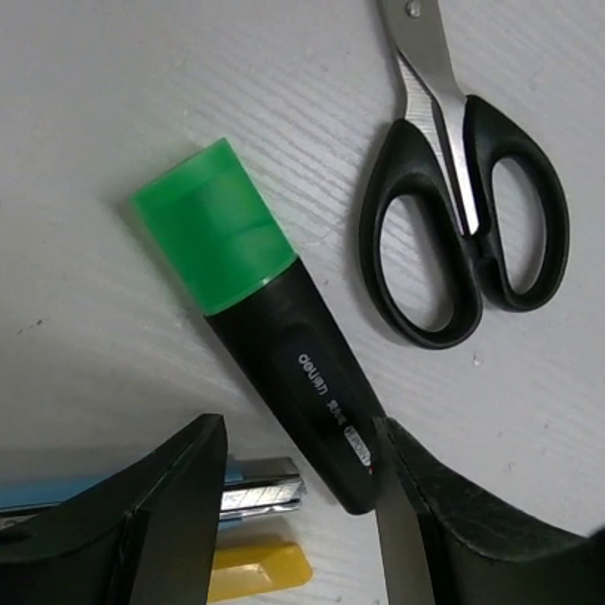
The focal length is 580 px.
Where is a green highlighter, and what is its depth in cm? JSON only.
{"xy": [203, 211], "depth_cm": 12.7}
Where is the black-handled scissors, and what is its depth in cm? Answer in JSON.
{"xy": [441, 151], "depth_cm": 15.2}
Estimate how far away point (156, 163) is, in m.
0.135
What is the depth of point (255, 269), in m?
0.133
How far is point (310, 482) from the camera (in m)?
0.168
